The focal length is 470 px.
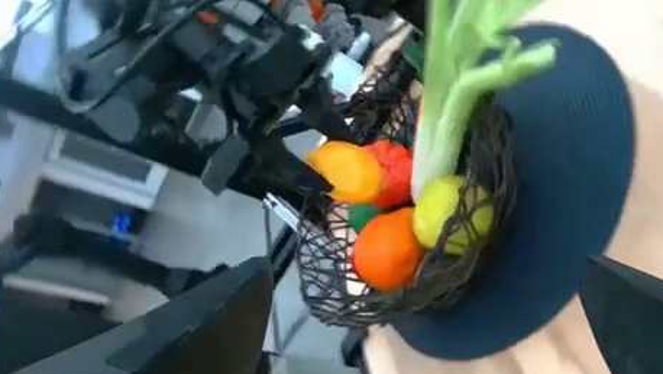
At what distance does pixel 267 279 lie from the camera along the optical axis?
10.3cm

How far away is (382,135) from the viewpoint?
71.3 cm

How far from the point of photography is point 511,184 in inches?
15.41

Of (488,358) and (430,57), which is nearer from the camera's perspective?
(430,57)

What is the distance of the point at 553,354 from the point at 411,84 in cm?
44.1

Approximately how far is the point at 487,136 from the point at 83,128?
1.762 feet

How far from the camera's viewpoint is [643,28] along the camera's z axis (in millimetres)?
382

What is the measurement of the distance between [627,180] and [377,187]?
23.5 centimetres

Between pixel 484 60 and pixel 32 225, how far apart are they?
0.720 meters

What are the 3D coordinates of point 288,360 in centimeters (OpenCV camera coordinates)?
(-22.9, 95.6, 260.7)

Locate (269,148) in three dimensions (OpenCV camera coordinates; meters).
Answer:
(-0.052, -0.034, 0.419)

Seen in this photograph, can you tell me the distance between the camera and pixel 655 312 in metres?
0.075

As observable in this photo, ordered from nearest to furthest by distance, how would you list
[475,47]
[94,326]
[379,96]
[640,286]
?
1. [640,286]
2. [475,47]
3. [379,96]
4. [94,326]

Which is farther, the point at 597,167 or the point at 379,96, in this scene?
the point at 379,96

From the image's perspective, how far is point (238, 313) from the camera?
88 mm

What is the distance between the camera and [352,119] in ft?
2.461

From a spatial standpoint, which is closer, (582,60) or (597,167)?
(597,167)

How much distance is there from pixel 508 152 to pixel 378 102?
0.346 metres

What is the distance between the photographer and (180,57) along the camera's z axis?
1.343 feet

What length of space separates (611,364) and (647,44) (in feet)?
1.275

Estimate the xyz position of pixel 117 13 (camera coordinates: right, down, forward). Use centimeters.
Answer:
(-17.4, -14.3, 40.6)

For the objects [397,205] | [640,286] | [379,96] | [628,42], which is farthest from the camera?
[379,96]

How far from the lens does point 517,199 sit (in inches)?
17.17
